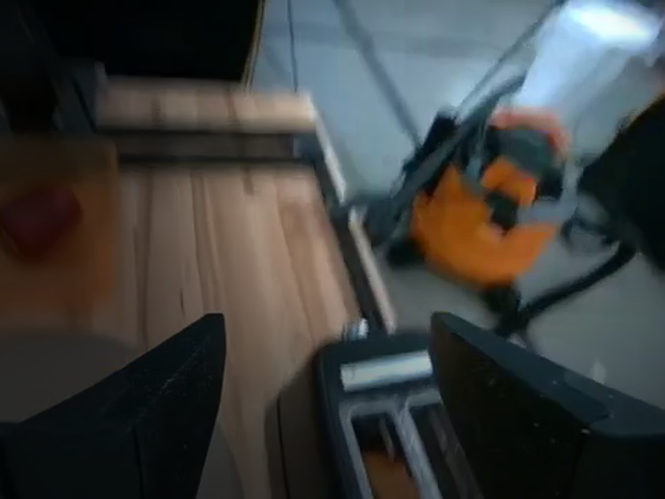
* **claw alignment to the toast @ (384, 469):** right by 47 mm and down by 171 mm
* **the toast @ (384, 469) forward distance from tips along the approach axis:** 121 mm
